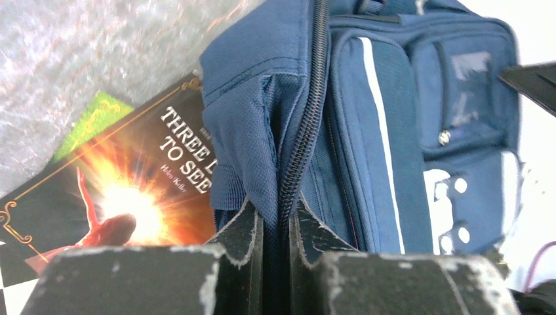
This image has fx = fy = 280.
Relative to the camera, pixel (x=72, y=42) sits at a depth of 11.4 in.
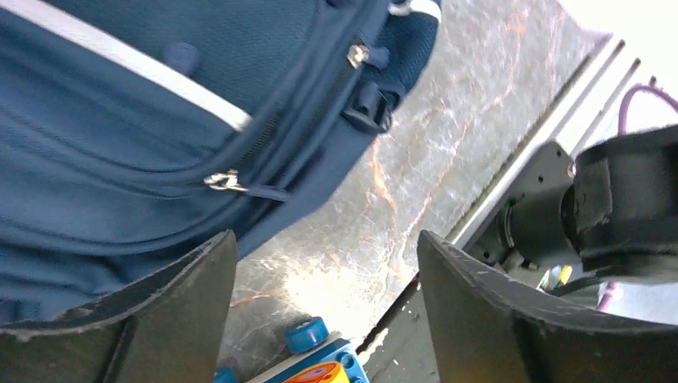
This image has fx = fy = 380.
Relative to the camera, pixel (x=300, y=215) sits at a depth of 8.4 in.
